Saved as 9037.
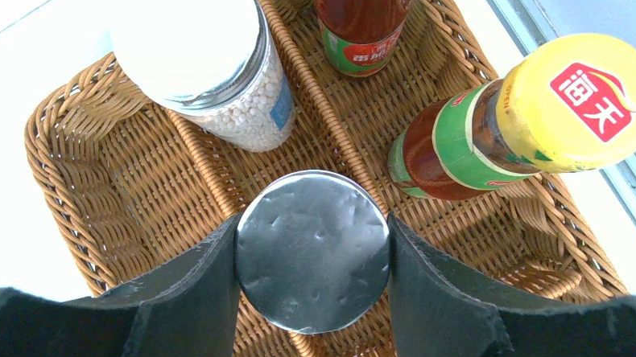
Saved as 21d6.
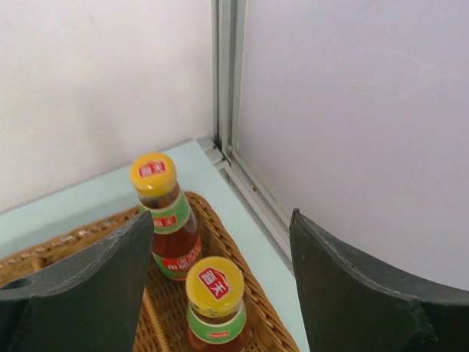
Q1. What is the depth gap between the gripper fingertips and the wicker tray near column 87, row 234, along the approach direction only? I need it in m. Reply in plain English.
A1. The approach-axis offset between the TCP and the wicker tray near column 87, row 234 is 0.103 meters.

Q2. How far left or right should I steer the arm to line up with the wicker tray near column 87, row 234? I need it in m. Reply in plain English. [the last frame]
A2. Taken left-right from the claw, the wicker tray near column 87, row 234 is located 0.146 meters to the left.

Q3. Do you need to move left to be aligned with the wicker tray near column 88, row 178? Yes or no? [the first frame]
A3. Yes.

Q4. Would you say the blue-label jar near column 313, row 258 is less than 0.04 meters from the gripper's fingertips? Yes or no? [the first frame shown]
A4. Yes.

